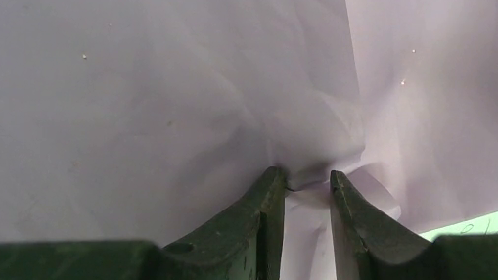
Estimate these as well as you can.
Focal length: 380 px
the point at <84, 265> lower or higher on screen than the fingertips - lower
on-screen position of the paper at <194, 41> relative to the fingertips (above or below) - above
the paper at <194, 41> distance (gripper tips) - 64 mm
